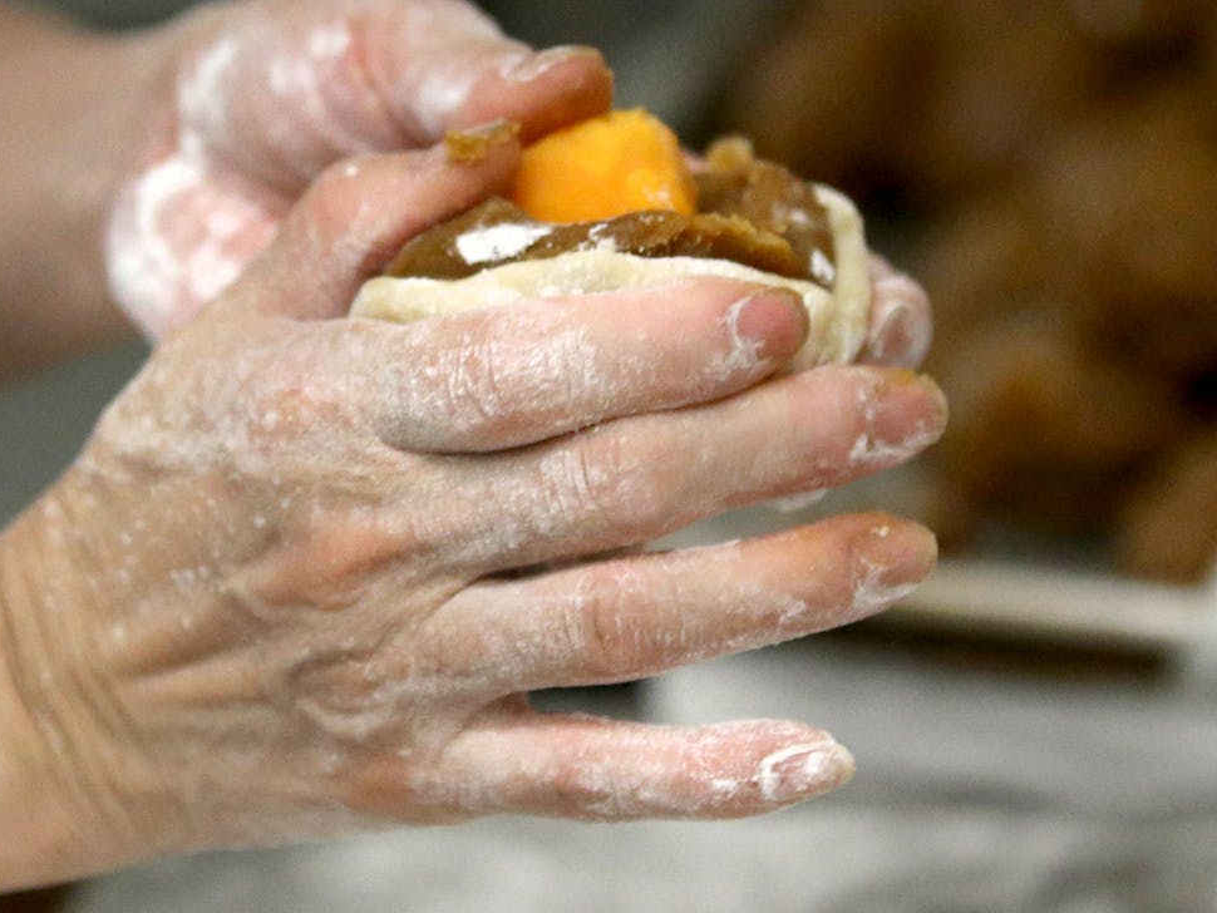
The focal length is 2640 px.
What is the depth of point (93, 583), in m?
0.47
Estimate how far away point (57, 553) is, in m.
0.48
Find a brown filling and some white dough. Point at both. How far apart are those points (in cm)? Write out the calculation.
Brown filling: at (715, 228), depth ≈ 45.6 cm
White dough: at (639, 271), depth ≈ 45.0 cm
Gap across the image ≈ 1.6 cm
Depth gap = 45.6 − 45.0 = 0.6 cm
Straight-line distance = √(gap across the image² + depth gap²) = √(1.6² + 0.6²) = 1.7 cm
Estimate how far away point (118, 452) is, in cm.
47.3
